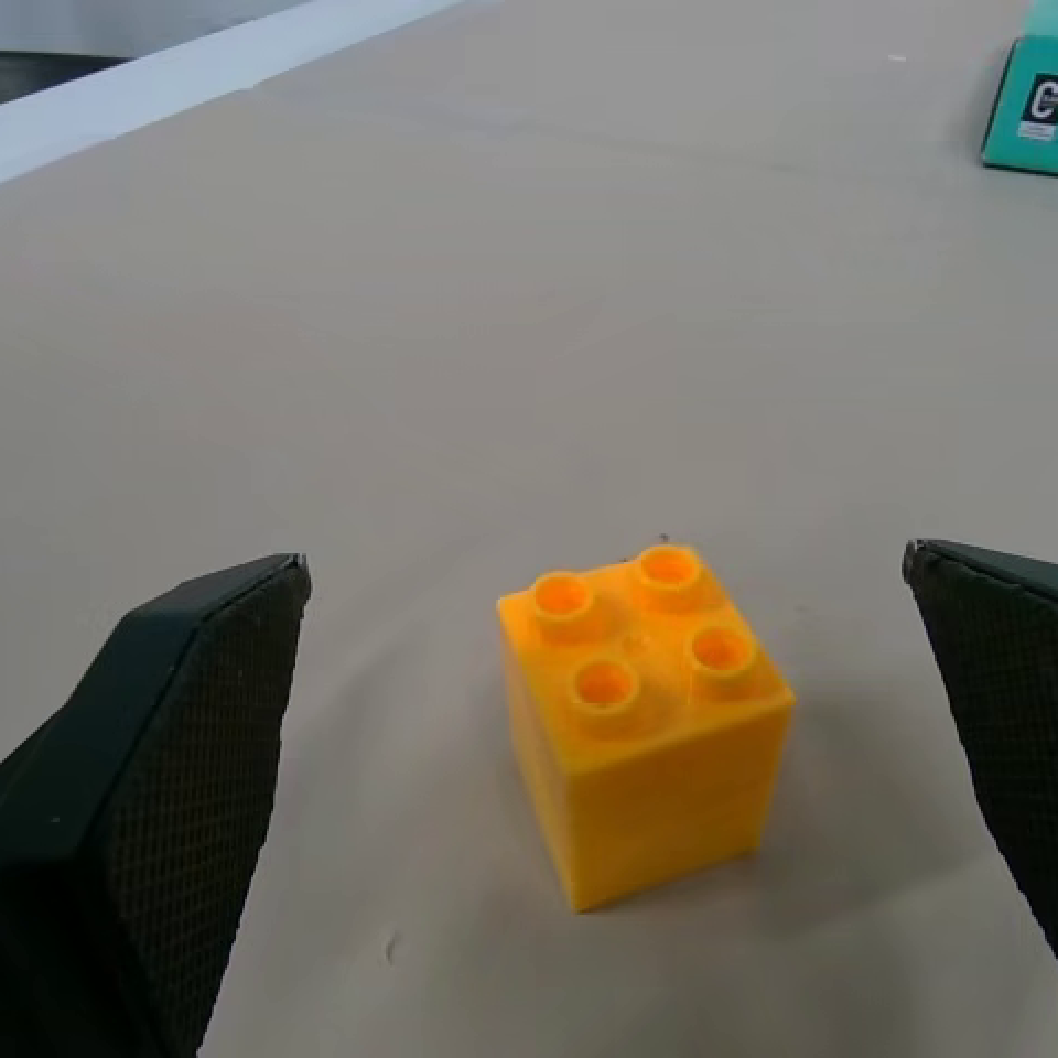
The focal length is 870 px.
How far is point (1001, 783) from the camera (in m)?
0.082
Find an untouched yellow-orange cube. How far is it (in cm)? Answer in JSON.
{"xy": [651, 704], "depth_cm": 10.5}
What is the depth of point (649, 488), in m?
0.180
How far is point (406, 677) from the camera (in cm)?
14.4
